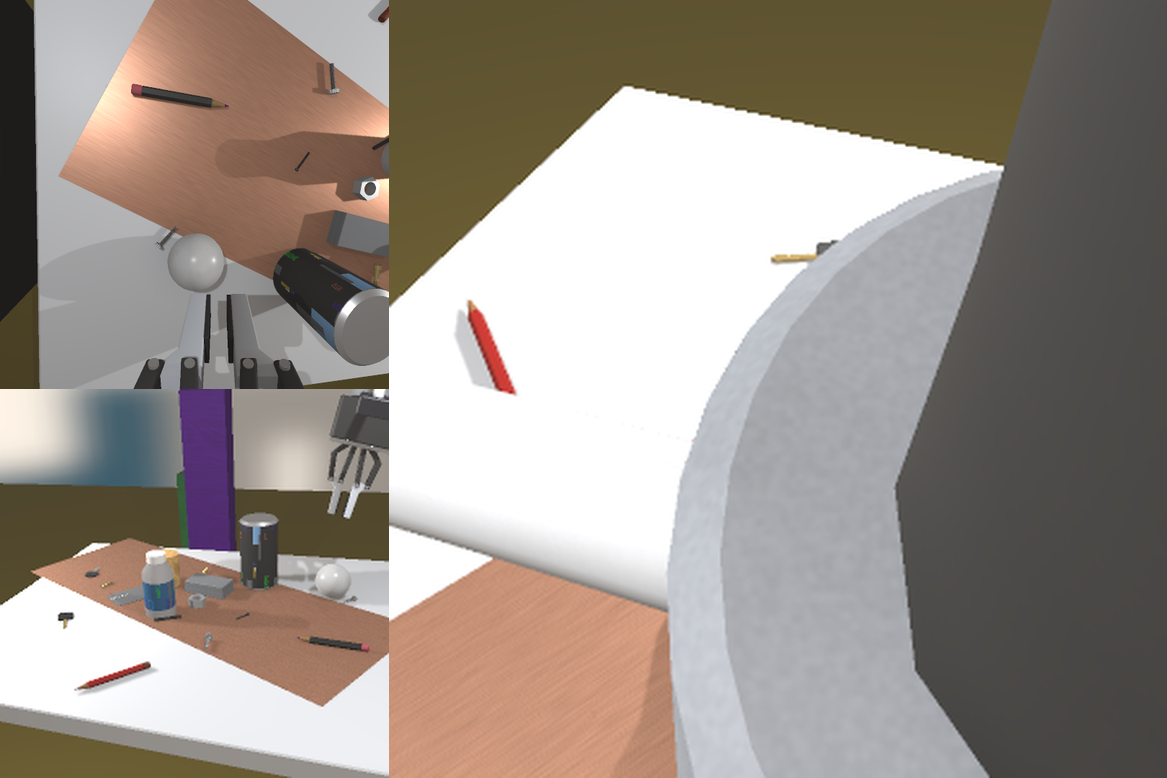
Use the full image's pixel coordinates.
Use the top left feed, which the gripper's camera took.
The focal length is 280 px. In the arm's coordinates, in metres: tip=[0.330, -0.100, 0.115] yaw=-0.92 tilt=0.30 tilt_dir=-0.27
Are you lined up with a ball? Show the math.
Ball: pixel (195, 261)
Where the gripper would land: (194, 256)
Error right in the image ≈ 0.001 m
Error up in the image ≈ -0.004 m
Image right, in the arm's axes = (cos(yaw), sin(yaw)) = (cos(-0.92), sin(-0.92)) = (0.606, -0.796)
Image up, in the arm's axes = (-sin(yaw), cos(yaw)) = (0.796, 0.606)
Move = error right · image right + error up · image up = 0.001 · (0.606, -0.796) + (-0.004) · (0.796, 0.606) = (-0.003, -0.003) m
Target = tip + move = (0.330, -0.100) + (-0.003, -0.003) = (0.327, -0.103) m
Distance to move = √((-0.003)² + (-0.003)²) = 0.004 m
Lined up (within 0.02 m)? 0.004 < 0.02, so yes
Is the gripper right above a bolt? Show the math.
Bolt: pixel (166, 238)
Where the gripper would land: (194, 256)
Error right in the image ≈ -0.024 m
Error up in the image ≈ 0.005 m
Image right, in the arm's axes = (cos(yaw), sin(yaw)) = (cos(-0.92), sin(-0.92)) = (0.606, -0.796)
Image up, in the arm's axes = (-sin(yaw), cos(yaw)) = (0.796, 0.606)
Move = error right · image right + error up · image up = -0.024 · (0.606, -0.796) + 0.005 · (0.796, 0.606) = (-0.011, 0.022) m
Target = tip + move = (0.330, -0.100) + (-0.011, 0.022) = (0.319, -0.078) m
Distance to move = √((-0.011)² + 0.022²) = 0.025 m
Lined up (within 0.02 m)? 0.025 ≥ 0.02, so no
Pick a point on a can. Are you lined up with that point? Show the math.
Can: pixel (340, 306)
Where the gripper would land: (194, 256)
Error right in the image ≈ 0.107 m
Error up in the image ≈ -0.029 m
Image right, in the arm's axes = (cos(yaw), sin(yaw)) = (cos(-0.92), sin(-0.92)) = (0.606, -0.796)
Image up, in the arm's axes = (-sin(yaw), cos(yaw)) = (0.796, 0.606)
Move = error right · image right + error up · image up = 0.107 · (0.606, -0.796) + (-0.029) · (0.796, 0.606) = (0.042, -0.103) m
Target = tip + move = (0.330, -0.100) + (0.042, -0.103) = (0.372, -0.203) m
Distance to move = √(0.042² + (-0.103)²) = 0.111 m
Lined up (within 0.02 m)? 0.111 ≥ 0.02, so no
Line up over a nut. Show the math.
Nut: pixel (370, 188)
Where the gripper would land: (194, 256)
Error right in the image ≈ 0.229 m
Error up in the image ≈ 0.055 m
Image right, in the arm's axes = (cos(yaw), sin(yaw)) = (cos(-0.92), sin(-0.92)) = (0.606, -0.796)
Image up, in the arm's axes = (-sin(yaw), cos(yaw)) = (0.796, 0.606)
Move = error right · image right + error up · image up = 0.229 · (0.606, -0.796) + 0.055 · (0.796, 0.606) = (0.183, -0.149) m
Target = tip + move = (0.330, -0.100) + (0.183, -0.149) = (0.513, -0.249) m
Distance to move = √(0.183² + (-0.149)²) = 0.236 m
Lined up already (within 0.02 m)? 0.236 ≥ 0.02, so no
